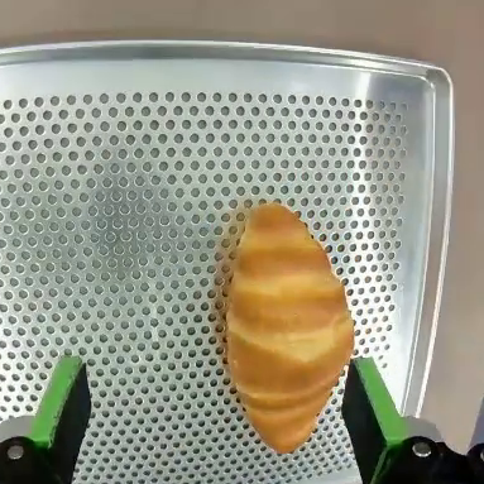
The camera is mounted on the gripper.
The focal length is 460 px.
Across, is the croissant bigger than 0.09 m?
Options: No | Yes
No
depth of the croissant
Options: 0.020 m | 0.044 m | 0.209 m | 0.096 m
0.209 m
